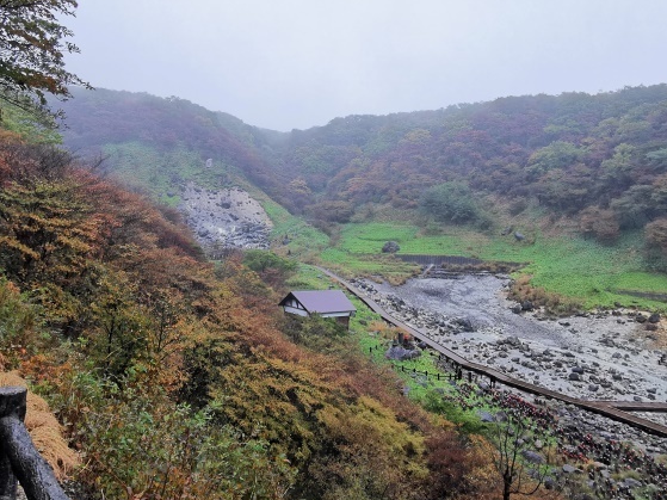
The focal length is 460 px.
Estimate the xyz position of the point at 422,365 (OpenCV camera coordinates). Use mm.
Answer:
(3724, 4706, 19608)

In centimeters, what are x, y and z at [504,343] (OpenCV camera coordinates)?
(823, 437, 2266)

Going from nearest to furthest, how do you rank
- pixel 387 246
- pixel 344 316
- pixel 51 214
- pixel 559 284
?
1. pixel 51 214
2. pixel 344 316
3. pixel 559 284
4. pixel 387 246

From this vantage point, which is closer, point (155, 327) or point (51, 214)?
point (155, 327)

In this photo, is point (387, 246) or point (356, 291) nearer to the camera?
point (356, 291)

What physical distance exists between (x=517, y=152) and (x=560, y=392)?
154ft

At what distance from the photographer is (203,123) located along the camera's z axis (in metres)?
66.8

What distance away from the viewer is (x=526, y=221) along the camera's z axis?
4463 centimetres

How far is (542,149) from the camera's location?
5204cm

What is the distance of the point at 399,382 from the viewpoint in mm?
16419

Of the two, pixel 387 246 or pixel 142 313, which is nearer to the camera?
pixel 142 313

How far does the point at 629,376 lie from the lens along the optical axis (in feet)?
61.4

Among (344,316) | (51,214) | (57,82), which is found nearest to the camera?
(57,82)

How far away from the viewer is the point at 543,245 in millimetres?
39933

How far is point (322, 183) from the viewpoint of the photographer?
73.0 m

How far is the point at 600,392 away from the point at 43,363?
58.3 ft

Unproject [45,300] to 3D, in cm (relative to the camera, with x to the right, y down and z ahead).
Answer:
(-599, 100, 974)

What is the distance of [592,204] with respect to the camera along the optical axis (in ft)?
132

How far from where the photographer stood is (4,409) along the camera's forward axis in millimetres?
2637

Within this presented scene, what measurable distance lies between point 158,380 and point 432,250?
38156mm

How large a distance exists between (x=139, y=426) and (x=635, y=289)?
31859 mm

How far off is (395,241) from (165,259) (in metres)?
33.9

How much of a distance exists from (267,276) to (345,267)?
41.6 feet
